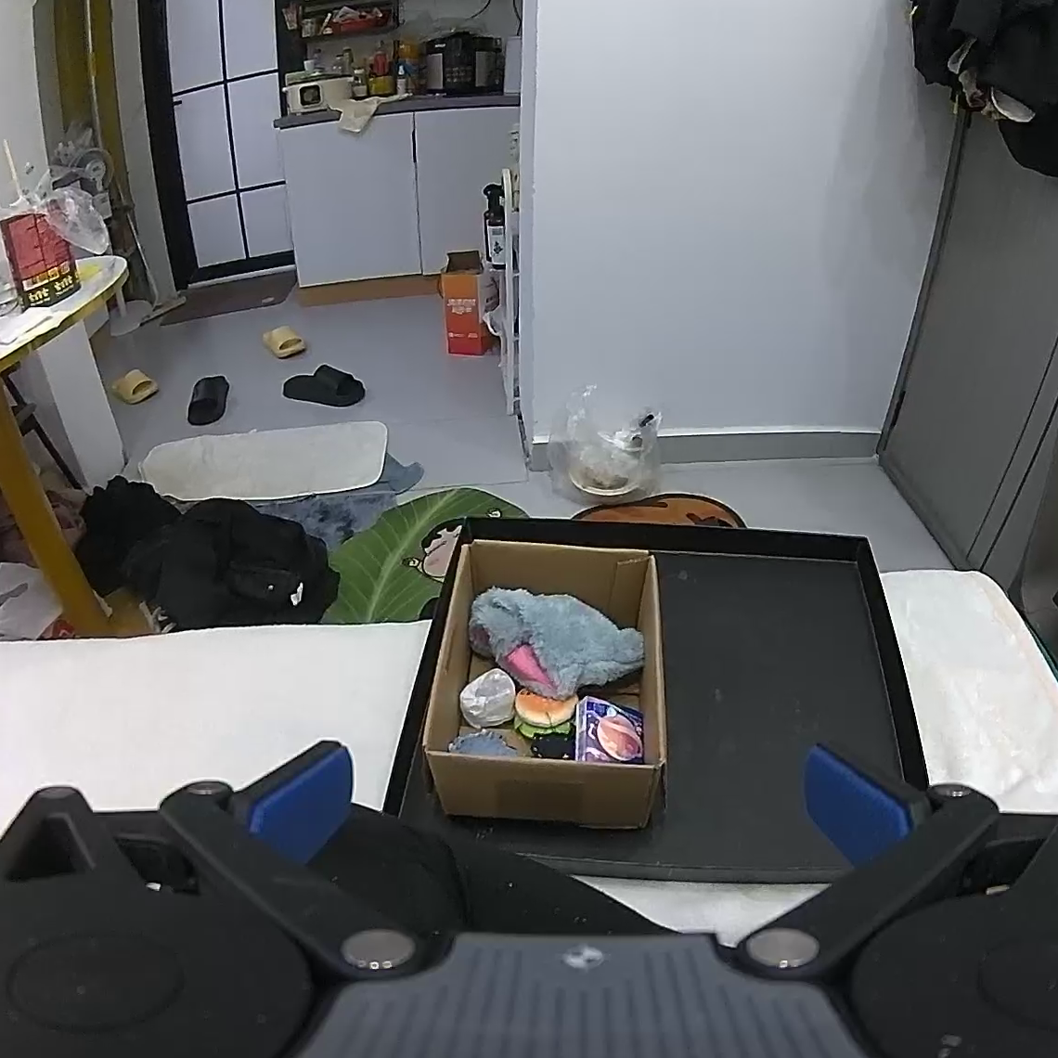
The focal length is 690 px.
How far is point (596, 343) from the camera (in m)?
1.370
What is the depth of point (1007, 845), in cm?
7.6
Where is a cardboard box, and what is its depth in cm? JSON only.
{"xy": [613, 580], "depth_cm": 55.0}
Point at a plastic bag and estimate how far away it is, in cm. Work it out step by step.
Position in the image: (602, 446)
Endpoints: (549, 443), (657, 445)
Apparent size = √((657 − 549)² + (445 − 443)²) = 108 px
True size ≈ 23.0 cm
Depth = focal length × true size ÷ apparent size = 690 × 23.0 ÷ 108 = 146.9 cm
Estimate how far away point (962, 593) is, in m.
0.634
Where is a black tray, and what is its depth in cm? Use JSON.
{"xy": [778, 635], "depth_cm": 60.1}
